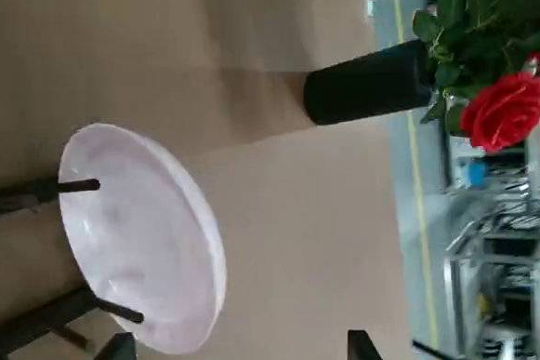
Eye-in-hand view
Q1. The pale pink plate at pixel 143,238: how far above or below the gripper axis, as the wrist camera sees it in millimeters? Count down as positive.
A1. -13

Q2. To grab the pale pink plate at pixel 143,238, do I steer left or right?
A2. left

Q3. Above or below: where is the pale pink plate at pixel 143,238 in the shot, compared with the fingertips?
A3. above

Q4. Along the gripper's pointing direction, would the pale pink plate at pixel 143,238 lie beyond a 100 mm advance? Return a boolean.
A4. true

